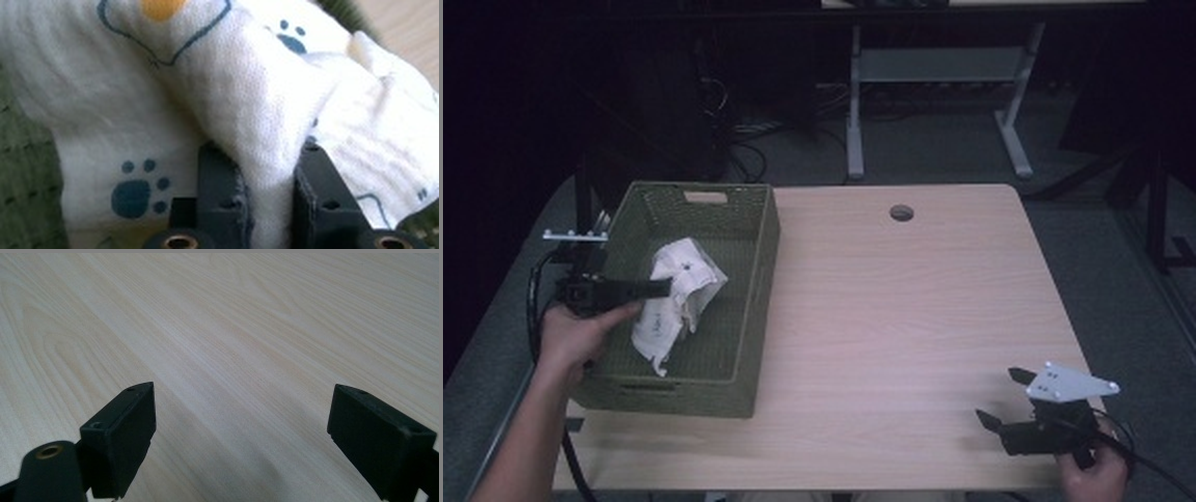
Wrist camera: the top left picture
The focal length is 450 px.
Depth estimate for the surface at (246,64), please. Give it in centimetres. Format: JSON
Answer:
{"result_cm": 8.9}
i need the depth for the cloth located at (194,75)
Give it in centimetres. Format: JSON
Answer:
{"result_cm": 9.1}
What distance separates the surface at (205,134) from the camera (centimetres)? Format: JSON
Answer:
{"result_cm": 10.7}
